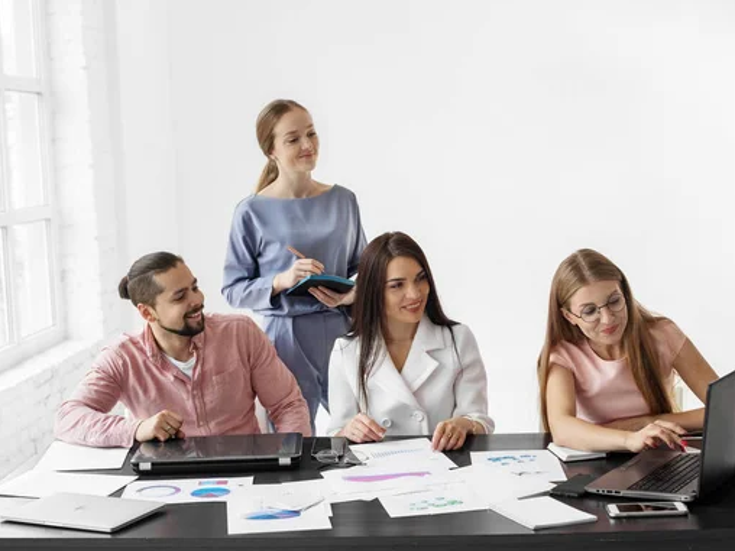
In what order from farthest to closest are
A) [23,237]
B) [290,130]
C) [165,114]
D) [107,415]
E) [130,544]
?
1. [165,114]
2. [23,237]
3. [290,130]
4. [107,415]
5. [130,544]

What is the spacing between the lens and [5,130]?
4151mm

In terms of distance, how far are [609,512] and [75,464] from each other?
1290 mm

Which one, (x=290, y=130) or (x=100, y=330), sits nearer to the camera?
(x=290, y=130)

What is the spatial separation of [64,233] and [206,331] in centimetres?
183

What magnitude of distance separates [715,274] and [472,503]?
452cm

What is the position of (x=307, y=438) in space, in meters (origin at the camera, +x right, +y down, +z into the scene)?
(-0.16, 0.43, 2.82)

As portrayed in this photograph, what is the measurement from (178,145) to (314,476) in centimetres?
416

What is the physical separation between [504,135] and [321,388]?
3.05 meters

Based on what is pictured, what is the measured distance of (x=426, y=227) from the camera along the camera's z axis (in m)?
6.45

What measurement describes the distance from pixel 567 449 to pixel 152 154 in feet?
12.3

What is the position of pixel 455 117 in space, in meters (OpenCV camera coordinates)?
(0.51, -0.92, 6.34)

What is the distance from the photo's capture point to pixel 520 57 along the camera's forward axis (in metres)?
6.29

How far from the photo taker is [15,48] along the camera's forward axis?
4.43 metres

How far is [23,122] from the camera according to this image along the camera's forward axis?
14.5ft

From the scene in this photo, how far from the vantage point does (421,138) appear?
6.36 m

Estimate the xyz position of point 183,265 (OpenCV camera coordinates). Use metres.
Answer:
(-0.51, -0.03, 2.99)

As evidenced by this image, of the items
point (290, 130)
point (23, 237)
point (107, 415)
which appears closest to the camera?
point (107, 415)

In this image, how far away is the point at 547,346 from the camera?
9.47 ft

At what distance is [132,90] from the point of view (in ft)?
17.6

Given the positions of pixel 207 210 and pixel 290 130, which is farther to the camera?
pixel 207 210

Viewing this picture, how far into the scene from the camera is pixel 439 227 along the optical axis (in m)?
6.44

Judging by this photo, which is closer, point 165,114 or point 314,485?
point 314,485
